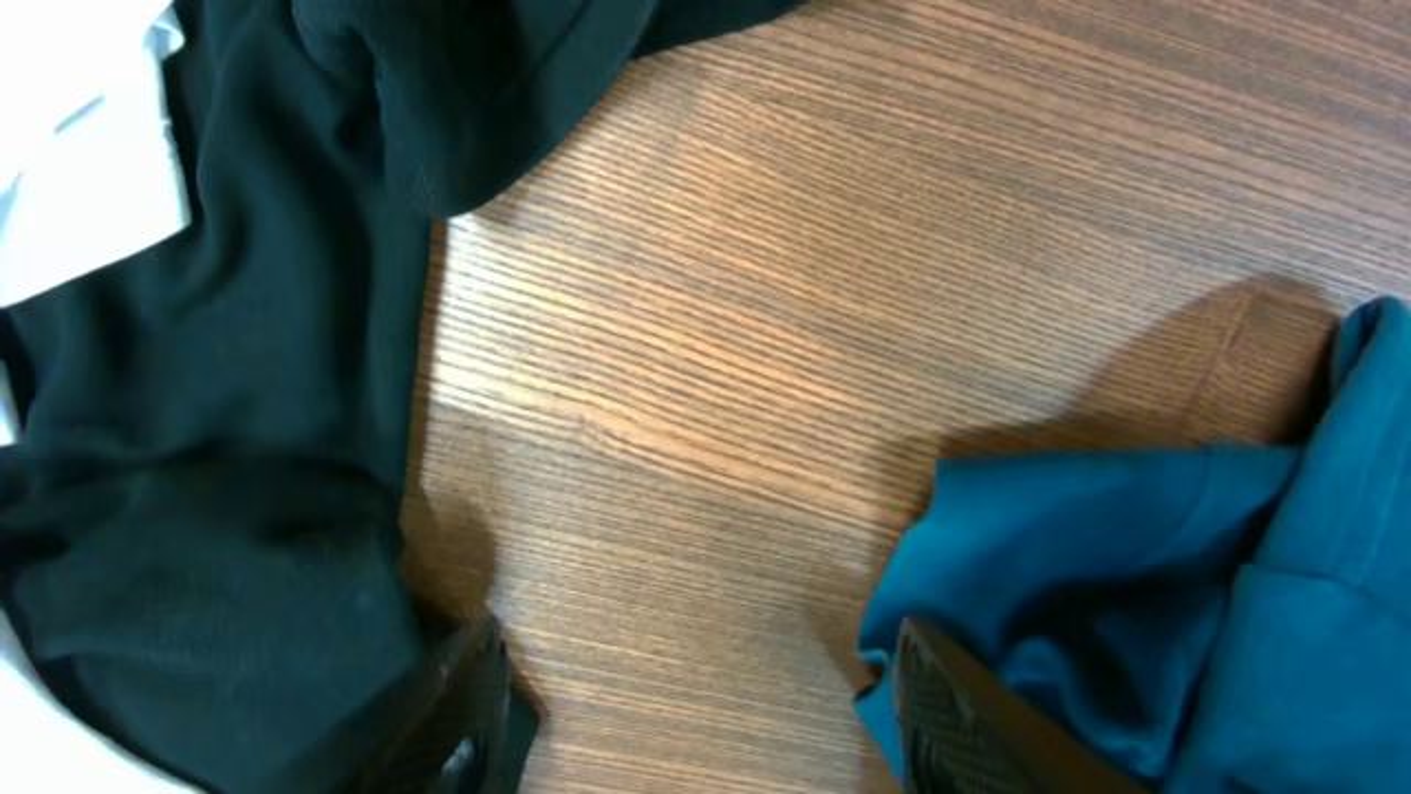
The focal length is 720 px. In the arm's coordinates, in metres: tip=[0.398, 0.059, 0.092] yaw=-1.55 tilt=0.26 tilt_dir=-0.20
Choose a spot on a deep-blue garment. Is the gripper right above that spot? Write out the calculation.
Deep-blue garment: at (1173, 585)
Spot straight below the gripper: (681, 447)
Error right in the image ~ 0.135 m
Error up in the image ~ -0.037 m
Image right, in the arm's axes = (cos(yaw), sin(yaw)) = (cos(-1.55), sin(-1.55)) = (0.021, -1.000)
Image up, in the arm's axes = (-sin(yaw), cos(yaw)) = (1.000, 0.021)
Move = error right * image right + error up * image up = 0.135 * (0.021, -1.000) + (-0.037) * (1.000, 0.021) = (-0.034, -0.136) m
New position = tip + move = (0.398, 0.059) + (-0.034, -0.136) = (0.364, -0.077) m
Distance to move = sqrt((-0.034)**2 + (-0.136)**2) = 0.140 m
Lined up (within 0.02 m)? 0.140 >= 0.02, so no
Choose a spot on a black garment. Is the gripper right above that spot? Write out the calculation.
Black garment: at (212, 614)
Spot straight below the gripper: (681, 447)
Error right in the image ~ -0.102 m
Error up in the image ~ -0.025 m
Image right, in the arm's axes = (cos(yaw), sin(yaw)) = (cos(-1.55), sin(-1.55)) = (0.021, -1.000)
Image up, in the arm's axes = (-sin(yaw), cos(yaw)) = (1.000, 0.021)
Move = error right * image right + error up * image up = -0.102 * (0.021, -1.000) + (-0.025) * (1.000, 0.021) = (-0.027, 0.101) m
New position = tip + move = (0.398, 0.059) + (-0.027, 0.101) = (0.371, 0.160) m
Distance to move = sqrt((-0.027)**2 + 0.101**2) = 0.105 m
Lined up (within 0.02 m)? 0.105 >= 0.02, so no
